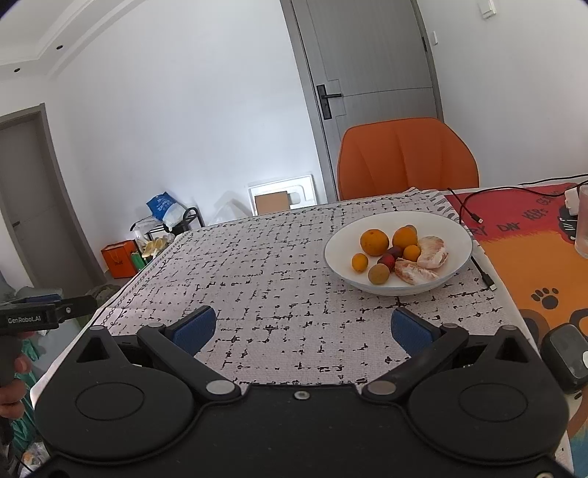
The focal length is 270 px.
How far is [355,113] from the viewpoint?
160.0 centimetres

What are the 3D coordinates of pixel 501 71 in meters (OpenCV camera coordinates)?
(0.789, -0.682, 0.706)

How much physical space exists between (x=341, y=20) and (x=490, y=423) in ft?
6.39

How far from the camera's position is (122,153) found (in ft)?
6.22

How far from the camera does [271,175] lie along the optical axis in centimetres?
187.4

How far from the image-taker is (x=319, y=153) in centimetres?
175.5

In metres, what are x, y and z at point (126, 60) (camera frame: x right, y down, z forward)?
(-1.426, -1.480, 1.508)

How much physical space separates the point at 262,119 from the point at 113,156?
4.626 ft

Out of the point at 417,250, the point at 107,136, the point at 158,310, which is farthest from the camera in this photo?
the point at 107,136

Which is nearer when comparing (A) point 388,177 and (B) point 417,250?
(B) point 417,250

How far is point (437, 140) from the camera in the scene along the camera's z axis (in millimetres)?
788

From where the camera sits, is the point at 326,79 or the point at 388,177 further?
the point at 326,79

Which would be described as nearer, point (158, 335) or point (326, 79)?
point (158, 335)

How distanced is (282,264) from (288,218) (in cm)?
20.3

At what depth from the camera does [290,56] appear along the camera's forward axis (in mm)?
1473

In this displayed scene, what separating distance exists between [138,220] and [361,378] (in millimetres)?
2510

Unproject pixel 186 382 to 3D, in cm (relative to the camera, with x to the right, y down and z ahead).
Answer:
(-2.9, 3.4, 5.7)

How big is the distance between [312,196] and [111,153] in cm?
181.6

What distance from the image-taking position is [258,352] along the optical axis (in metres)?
0.29

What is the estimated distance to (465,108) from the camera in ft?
3.81

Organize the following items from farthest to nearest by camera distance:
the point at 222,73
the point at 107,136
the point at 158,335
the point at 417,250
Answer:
1. the point at 107,136
2. the point at 222,73
3. the point at 417,250
4. the point at 158,335

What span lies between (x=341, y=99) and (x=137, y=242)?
1.95 meters

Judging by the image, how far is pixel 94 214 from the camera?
7.245ft
